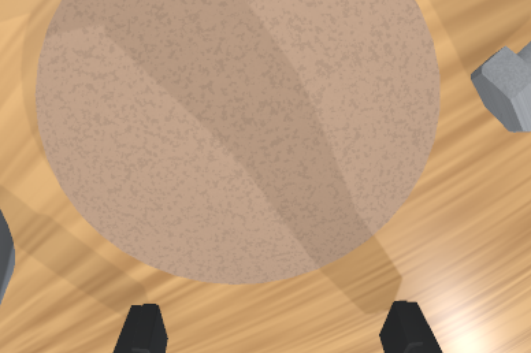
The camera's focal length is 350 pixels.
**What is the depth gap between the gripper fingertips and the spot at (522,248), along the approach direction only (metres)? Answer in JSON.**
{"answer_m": 0.006}

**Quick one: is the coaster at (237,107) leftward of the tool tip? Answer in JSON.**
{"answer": true}

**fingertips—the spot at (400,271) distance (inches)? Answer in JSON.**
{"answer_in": 1.8}

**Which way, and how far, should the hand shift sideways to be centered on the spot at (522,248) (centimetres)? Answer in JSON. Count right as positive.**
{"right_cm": 9.5}

